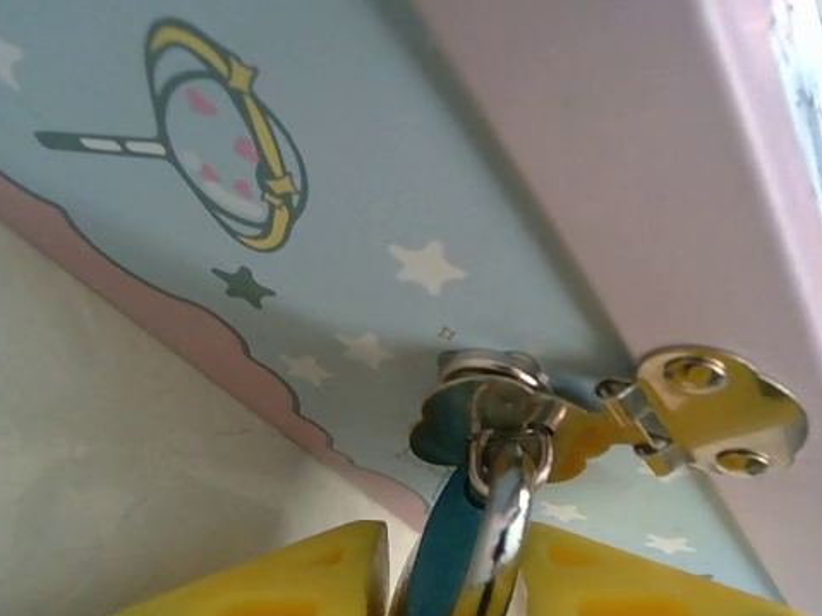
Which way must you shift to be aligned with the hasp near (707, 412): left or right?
right
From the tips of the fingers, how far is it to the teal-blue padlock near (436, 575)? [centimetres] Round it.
2
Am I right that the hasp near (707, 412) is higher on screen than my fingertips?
yes
